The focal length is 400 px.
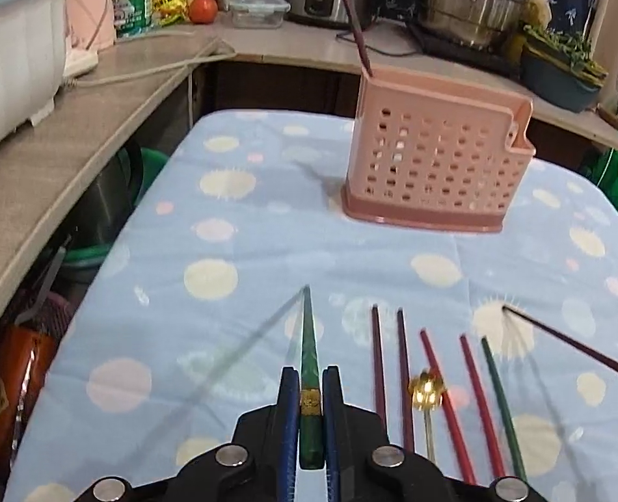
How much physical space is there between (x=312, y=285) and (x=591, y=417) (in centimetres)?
27.0

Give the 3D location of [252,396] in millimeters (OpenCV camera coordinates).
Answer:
(-38, 98, 255)

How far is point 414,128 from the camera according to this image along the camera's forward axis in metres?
0.34

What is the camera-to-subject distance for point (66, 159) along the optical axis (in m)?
0.33

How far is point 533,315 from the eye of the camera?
33.1 centimetres

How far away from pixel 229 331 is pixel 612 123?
1148 mm

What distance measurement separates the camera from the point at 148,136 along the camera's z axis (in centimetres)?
78.4

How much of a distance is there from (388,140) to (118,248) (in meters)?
0.27

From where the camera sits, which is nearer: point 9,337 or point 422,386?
point 422,386

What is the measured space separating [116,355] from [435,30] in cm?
99.4

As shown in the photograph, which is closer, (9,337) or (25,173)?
(25,173)

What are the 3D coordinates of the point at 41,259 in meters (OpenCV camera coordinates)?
(-0.408, 0.007, 0.514)

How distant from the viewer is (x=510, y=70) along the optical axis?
0.87 m

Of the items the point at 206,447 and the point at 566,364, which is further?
the point at 566,364

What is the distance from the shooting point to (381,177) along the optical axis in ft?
1.24

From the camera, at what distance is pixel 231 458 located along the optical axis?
7.1 centimetres

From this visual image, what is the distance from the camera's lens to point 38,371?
35.1 centimetres

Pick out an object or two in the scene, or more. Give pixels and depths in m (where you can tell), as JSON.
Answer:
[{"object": "pink perforated utensil basket", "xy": [433, 164], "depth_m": 0.364}, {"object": "green chopstick", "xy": [309, 359]}, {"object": "gold spoon", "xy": [427, 392], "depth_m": 0.258}, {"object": "dark red chopstick", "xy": [596, 353], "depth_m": 0.301}]
